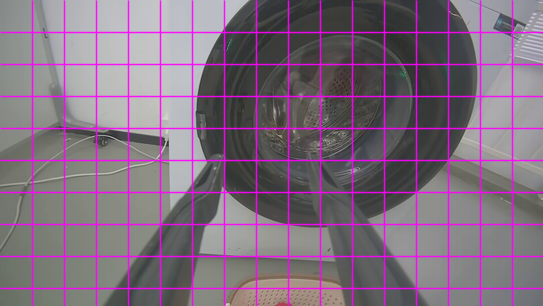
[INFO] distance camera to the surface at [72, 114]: 1001 mm
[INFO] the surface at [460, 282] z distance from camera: 682 mm
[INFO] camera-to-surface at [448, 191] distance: 1195 mm
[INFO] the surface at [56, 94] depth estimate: 925 mm
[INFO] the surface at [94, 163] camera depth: 899 mm
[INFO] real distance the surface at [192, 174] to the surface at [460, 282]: 959 mm
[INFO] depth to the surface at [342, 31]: 319 mm
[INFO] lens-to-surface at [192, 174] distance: 451 mm
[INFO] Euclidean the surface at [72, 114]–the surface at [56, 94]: 114 mm
